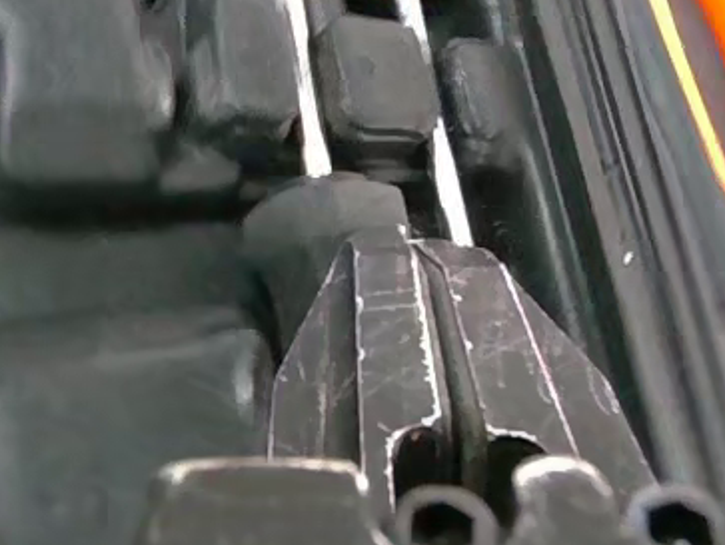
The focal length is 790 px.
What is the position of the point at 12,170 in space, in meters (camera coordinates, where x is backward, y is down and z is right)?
(-0.099, -0.013, -0.044)

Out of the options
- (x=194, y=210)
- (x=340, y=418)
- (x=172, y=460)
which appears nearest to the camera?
(x=340, y=418)

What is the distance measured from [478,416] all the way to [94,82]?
68 millimetres

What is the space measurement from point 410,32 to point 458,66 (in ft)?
0.033

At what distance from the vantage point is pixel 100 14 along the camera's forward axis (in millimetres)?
105

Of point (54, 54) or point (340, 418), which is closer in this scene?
point (340, 418)

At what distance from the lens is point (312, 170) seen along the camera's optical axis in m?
0.117

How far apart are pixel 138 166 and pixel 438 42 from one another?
2.33 inches

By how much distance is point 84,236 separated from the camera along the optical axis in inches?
4.35

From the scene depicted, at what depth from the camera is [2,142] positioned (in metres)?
0.098

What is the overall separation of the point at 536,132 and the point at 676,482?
59 mm

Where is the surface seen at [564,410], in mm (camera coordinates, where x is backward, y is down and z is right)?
(-68, 12, 17)

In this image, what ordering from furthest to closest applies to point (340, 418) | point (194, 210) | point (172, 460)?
point (194, 210), point (172, 460), point (340, 418)

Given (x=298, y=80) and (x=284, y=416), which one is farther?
(x=298, y=80)

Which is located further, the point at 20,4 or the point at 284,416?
the point at 20,4

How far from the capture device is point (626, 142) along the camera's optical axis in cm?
13.4

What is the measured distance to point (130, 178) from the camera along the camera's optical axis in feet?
0.347

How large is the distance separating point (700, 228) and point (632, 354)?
1.23 inches

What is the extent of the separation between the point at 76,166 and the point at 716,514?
8.4 centimetres

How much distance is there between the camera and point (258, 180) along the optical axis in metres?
0.117

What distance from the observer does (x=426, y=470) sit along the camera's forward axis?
66 millimetres

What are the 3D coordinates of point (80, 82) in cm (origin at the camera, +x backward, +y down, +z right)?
(-10.2, -2.5, -3.7)

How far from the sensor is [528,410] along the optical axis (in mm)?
67
